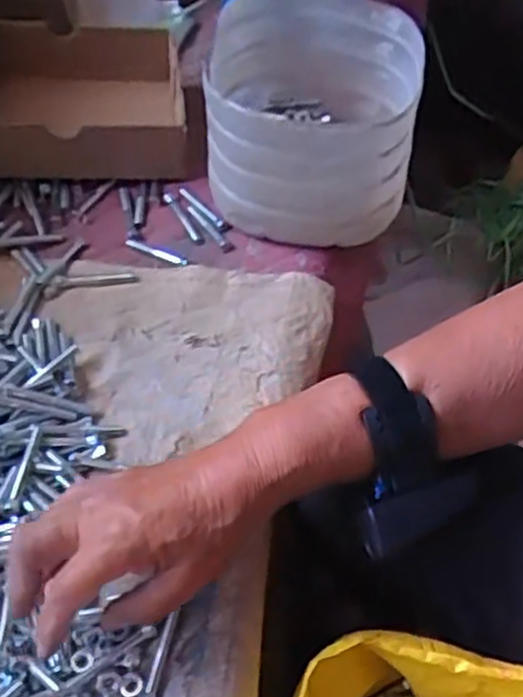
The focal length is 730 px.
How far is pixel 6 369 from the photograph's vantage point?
1.830 feet

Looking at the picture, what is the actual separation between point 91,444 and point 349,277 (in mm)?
254

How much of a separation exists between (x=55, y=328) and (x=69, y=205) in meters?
0.136

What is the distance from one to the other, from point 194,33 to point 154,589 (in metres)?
0.608

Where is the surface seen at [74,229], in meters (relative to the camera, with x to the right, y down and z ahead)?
(-0.154, -0.093, 0.659)

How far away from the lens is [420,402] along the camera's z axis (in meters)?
0.376

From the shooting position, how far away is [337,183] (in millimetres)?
547

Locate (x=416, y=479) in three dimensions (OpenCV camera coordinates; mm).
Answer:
(86, 73, 388)

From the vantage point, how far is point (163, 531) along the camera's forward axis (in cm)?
35.2

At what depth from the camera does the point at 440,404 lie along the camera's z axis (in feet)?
1.237

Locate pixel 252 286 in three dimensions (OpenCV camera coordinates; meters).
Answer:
(-0.005, -0.044, 0.590)

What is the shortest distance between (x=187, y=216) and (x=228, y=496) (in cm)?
34.5

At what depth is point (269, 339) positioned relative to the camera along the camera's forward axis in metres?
0.552

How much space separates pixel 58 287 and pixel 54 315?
2.6cm

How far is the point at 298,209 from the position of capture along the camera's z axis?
0.571m

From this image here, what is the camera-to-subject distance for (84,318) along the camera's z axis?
59.4 cm

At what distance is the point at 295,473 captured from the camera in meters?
0.368

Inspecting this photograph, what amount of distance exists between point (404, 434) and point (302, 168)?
0.250 m
